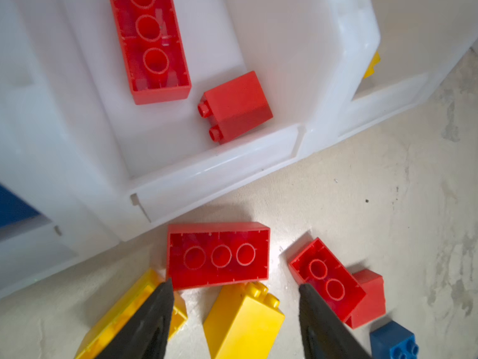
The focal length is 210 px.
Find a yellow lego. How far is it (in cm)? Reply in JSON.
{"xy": [244, 321], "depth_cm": 12.2}
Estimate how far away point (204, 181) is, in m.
0.10
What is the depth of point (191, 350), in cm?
14.3
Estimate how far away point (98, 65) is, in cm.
12.1
